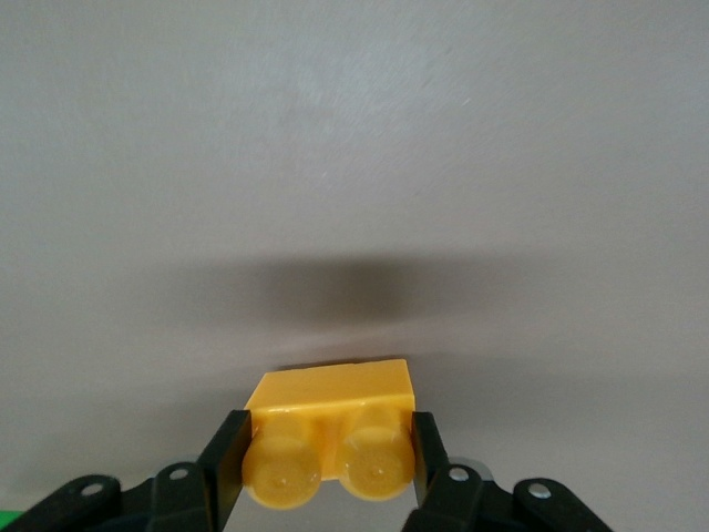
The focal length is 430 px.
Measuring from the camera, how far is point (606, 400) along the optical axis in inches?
8.20

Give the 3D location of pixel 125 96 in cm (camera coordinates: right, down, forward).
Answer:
(-9.7, -7.3, 17.9)

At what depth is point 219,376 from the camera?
0.671ft

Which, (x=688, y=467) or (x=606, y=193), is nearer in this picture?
(x=606, y=193)

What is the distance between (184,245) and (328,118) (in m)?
0.085

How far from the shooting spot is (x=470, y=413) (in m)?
0.209

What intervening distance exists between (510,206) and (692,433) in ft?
0.492

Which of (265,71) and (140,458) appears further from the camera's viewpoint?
(140,458)

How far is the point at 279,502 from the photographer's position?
139 mm

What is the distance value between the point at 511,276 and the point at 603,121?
0.076 metres

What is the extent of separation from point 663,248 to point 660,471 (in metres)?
0.116

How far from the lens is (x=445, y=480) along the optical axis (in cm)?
11.1

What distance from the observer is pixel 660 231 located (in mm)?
191

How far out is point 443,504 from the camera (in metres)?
0.098

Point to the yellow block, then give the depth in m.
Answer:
(331, 392), 0.162 m

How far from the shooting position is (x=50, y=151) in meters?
0.183

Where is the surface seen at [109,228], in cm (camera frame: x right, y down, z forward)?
(-11.1, -1.9, 19.0)
